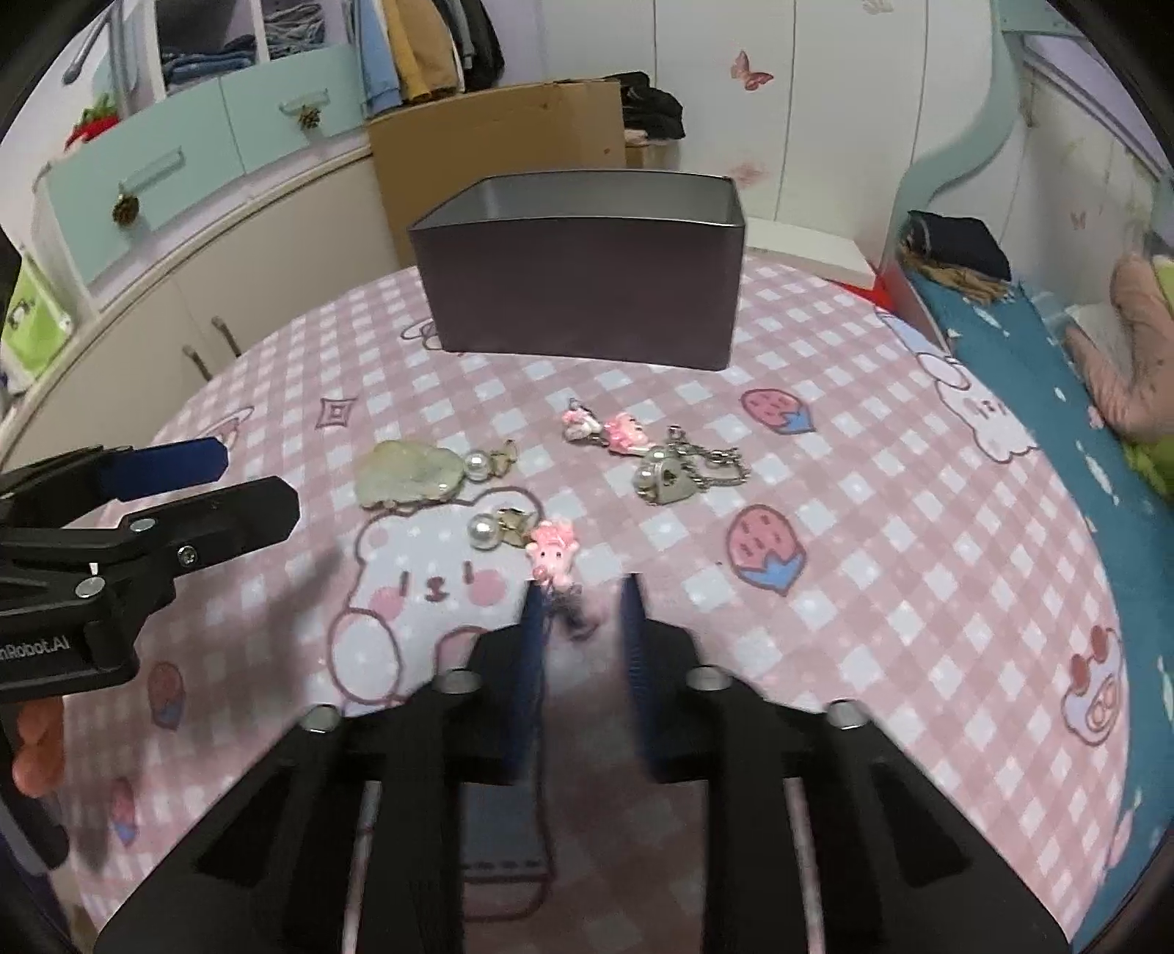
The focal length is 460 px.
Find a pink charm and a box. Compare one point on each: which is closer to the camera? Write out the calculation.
Pink charm: pixel (552, 548), depth ≈ 13.8 cm
Box: pixel (601, 263), depth ≈ 16.4 cm
Compare the depths: 13.8 < 16.4
Closer to the camera: pink charm
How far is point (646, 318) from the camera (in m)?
0.181
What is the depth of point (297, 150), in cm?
60.9
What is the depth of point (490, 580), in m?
0.138
